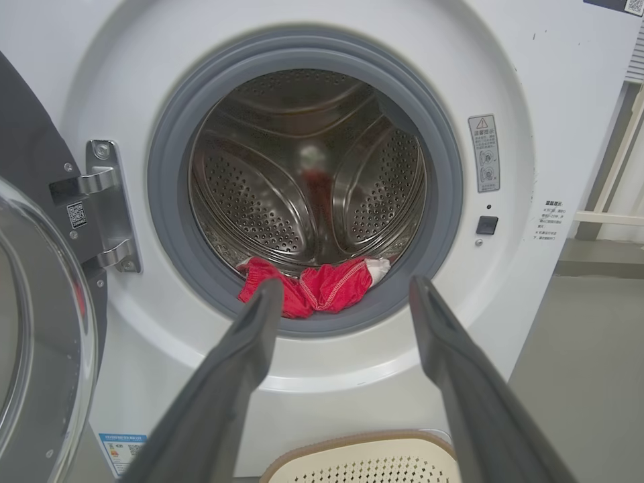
From where the picture was taken, the clothes located at <317, 289> is about 46 cm away.
The point at <23, 202> appears at a camera distance of 18 cm.
Between the point at <574, 134> and the point at <492, 339>, the lens is nearest to the point at <574, 134>.
The camera sees the point at <288, 52> at a depth of 30 cm.
